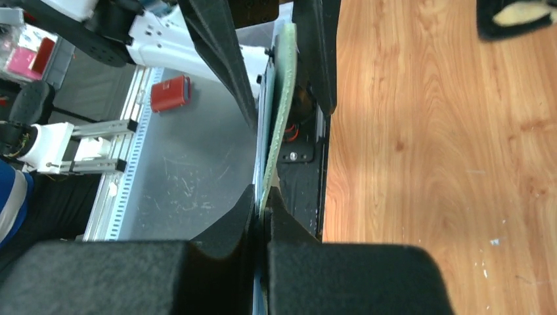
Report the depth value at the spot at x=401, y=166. around 17.0 inches
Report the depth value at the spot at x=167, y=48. around 15.3 inches
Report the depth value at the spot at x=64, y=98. around 104.5 inches
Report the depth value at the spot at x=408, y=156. around 17.0 inches
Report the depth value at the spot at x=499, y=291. around 13.2 inches
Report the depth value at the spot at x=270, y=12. around 7.1 inches
